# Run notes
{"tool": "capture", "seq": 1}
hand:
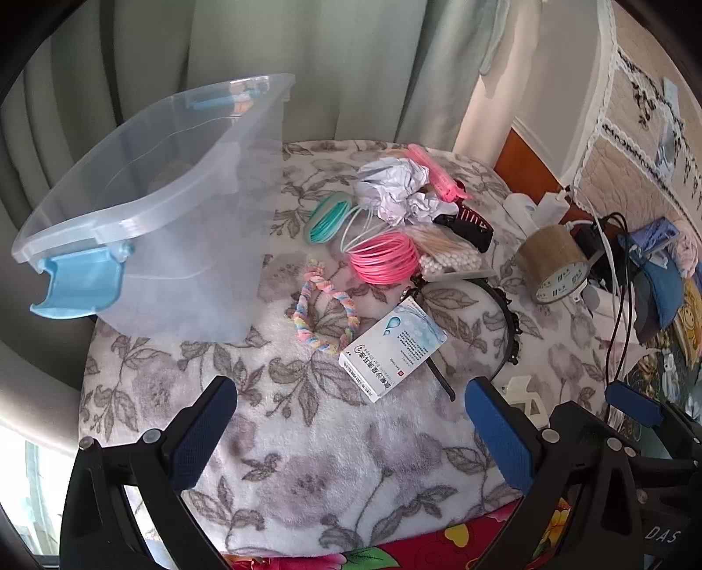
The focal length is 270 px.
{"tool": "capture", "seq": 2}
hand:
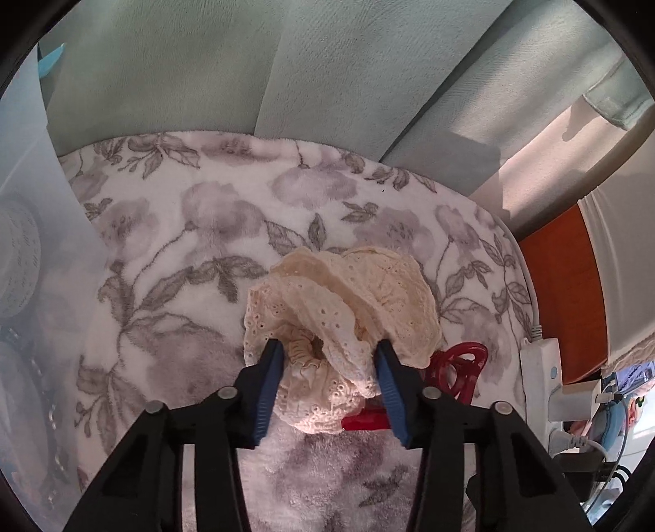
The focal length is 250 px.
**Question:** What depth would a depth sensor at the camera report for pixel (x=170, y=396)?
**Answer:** Approximately 10.4 cm.

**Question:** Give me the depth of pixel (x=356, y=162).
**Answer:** Around 19.5 cm.

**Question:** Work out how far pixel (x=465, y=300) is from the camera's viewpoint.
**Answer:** The camera is 18.6 cm from pixel (x=465, y=300).

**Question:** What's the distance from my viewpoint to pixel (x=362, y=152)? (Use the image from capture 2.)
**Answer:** The depth is 19.3 cm.

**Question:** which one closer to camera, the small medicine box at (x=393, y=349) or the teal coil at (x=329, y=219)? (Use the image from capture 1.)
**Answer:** Pretty sure it's the small medicine box.

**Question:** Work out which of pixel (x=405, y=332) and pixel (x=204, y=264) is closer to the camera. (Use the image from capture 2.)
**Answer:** Pixel (x=405, y=332) is in front.

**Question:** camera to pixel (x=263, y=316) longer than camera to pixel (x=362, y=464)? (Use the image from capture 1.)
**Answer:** Yes.

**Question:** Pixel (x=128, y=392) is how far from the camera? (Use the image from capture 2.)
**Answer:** Roughly 9.6 cm.

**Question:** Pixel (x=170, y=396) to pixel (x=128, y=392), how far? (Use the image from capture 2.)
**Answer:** It comes to 2.8 cm.

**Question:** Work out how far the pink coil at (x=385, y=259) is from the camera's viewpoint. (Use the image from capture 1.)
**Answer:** It's about 23.6 cm away.

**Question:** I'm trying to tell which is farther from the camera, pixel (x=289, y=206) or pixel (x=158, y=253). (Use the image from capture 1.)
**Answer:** Farther: pixel (x=289, y=206)

